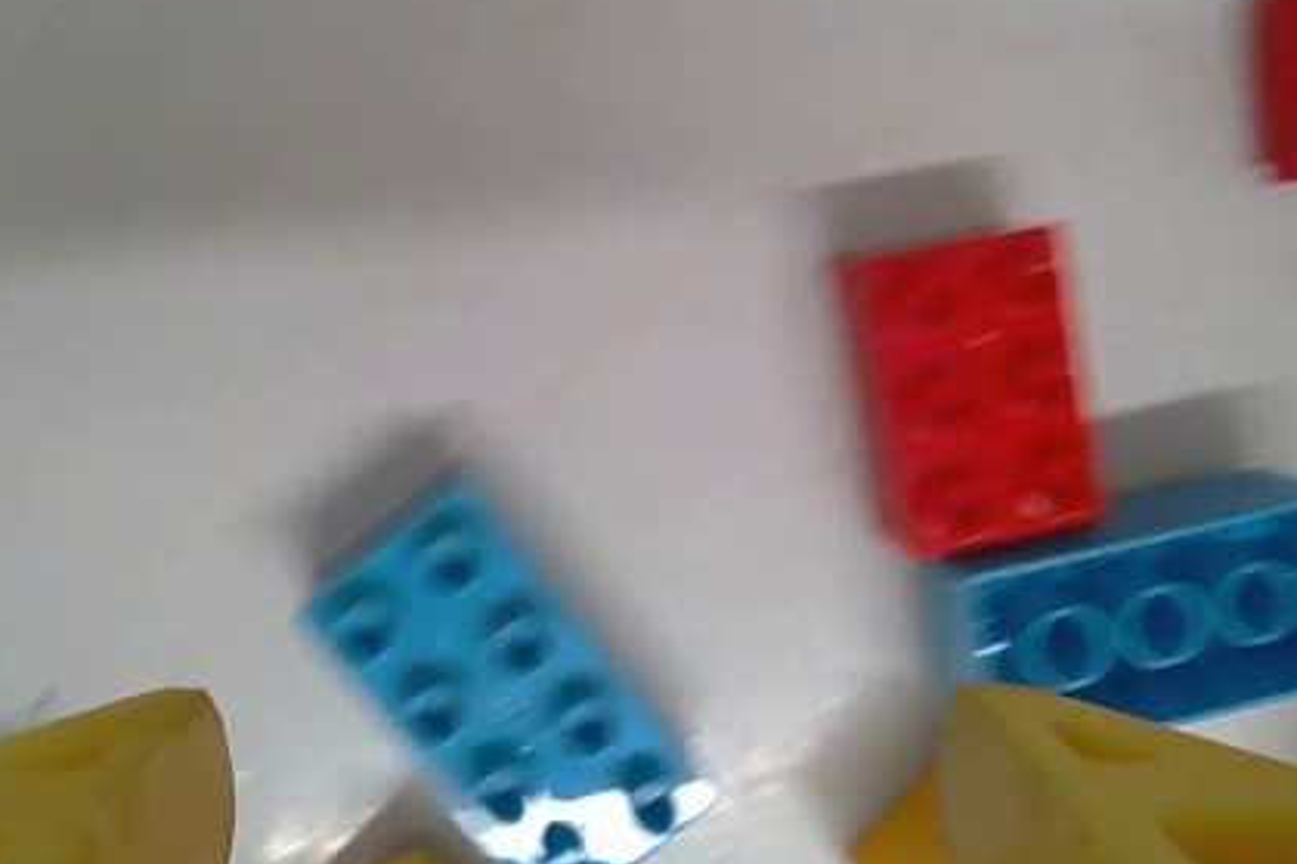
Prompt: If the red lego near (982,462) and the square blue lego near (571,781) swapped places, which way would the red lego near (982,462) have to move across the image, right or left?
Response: Left

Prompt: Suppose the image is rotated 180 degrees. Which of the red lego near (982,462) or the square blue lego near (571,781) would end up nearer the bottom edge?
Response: The red lego

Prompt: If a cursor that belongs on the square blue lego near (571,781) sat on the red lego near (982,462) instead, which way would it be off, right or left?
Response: Right

